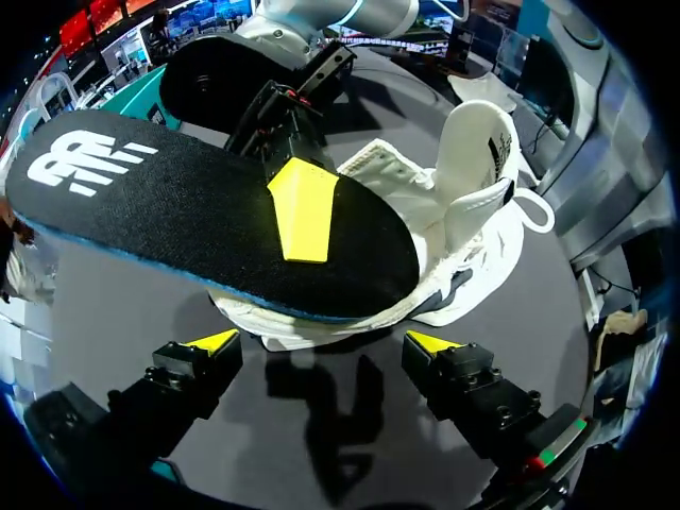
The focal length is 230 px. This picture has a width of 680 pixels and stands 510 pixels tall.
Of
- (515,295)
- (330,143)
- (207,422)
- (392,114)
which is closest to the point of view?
(207,422)

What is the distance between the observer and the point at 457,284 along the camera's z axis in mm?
145

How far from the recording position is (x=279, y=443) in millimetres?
142

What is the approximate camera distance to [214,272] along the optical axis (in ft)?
0.204

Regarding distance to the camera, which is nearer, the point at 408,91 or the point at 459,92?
the point at 408,91

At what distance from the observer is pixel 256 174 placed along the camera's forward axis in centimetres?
8.6

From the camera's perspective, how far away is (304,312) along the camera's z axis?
0.264ft

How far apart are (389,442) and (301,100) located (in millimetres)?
264

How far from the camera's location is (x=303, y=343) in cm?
17.6

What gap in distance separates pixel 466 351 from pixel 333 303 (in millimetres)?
58

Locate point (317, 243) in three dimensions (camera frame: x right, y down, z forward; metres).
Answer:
(-0.006, -0.004, 0.088)

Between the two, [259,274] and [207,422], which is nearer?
[259,274]

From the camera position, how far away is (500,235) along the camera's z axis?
0.493 feet

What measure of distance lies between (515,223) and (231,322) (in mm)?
292

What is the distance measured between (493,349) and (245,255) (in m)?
0.242

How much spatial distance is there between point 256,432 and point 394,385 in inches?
5.20

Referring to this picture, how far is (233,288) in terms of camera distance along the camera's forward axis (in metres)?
0.065

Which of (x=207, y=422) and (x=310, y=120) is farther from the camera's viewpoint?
(x=207, y=422)

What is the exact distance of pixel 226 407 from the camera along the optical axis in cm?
15.4

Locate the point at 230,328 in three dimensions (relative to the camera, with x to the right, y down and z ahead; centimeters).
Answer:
(-9.6, 6.9, 18.7)

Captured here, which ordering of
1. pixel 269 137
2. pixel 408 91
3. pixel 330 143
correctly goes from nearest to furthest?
1. pixel 269 137
2. pixel 330 143
3. pixel 408 91

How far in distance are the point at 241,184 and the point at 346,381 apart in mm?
170

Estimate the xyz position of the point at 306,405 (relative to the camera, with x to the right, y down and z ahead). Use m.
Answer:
(-0.022, 0.129, 0.160)
